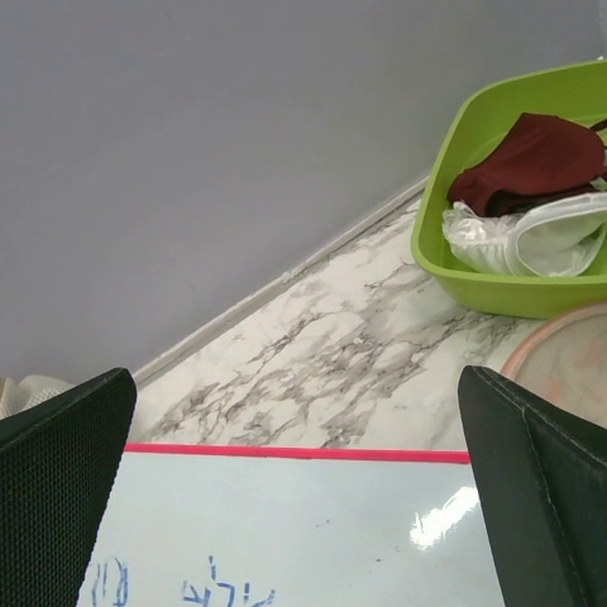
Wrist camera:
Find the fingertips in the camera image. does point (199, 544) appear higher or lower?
Lower.
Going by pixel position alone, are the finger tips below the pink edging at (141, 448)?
No.
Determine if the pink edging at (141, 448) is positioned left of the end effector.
Yes.
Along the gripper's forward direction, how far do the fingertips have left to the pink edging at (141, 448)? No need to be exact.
Roughly 8 cm.
